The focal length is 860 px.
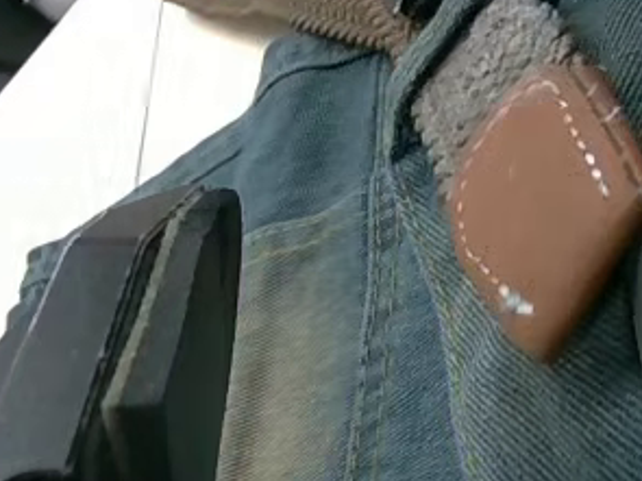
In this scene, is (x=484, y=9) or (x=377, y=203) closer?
(x=484, y=9)

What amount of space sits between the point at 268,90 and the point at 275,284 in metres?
0.078

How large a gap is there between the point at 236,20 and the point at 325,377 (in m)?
0.210

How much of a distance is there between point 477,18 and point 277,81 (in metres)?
0.130

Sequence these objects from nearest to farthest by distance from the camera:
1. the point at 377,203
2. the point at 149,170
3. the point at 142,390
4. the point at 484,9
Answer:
the point at 142,390
the point at 484,9
the point at 377,203
the point at 149,170

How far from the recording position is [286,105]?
0.244m

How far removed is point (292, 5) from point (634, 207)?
204 millimetres

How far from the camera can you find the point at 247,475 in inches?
6.90

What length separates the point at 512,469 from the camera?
0.106m

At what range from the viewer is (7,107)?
650 millimetres

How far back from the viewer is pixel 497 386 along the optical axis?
0.369 ft

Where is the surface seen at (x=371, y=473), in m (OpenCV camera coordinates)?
(0.009, 0.040, 0.148)

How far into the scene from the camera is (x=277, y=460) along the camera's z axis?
16.9cm

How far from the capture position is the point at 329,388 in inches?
6.62

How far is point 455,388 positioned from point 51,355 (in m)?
0.070

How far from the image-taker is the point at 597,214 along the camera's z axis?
8.8 cm

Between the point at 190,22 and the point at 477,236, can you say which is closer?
the point at 477,236

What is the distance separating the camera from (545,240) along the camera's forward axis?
9.3 centimetres

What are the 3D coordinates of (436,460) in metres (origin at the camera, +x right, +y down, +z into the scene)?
(0.018, 0.035, 0.137)

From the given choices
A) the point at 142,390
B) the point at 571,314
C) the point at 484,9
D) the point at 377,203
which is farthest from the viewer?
the point at 377,203

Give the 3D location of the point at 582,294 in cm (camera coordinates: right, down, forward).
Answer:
(2.8, 0.6, 9.0)

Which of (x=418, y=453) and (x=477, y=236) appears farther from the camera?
(x=418, y=453)
